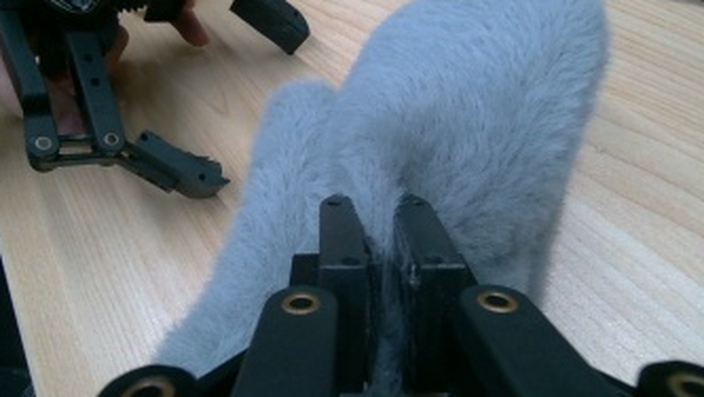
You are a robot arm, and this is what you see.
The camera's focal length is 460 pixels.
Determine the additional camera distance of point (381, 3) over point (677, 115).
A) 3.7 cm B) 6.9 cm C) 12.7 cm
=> B
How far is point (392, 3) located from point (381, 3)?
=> 0.6 cm.
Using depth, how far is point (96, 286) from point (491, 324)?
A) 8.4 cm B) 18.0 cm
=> B
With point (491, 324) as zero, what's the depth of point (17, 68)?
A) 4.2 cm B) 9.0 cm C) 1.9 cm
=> B
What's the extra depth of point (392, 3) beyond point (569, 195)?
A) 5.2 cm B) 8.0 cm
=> B
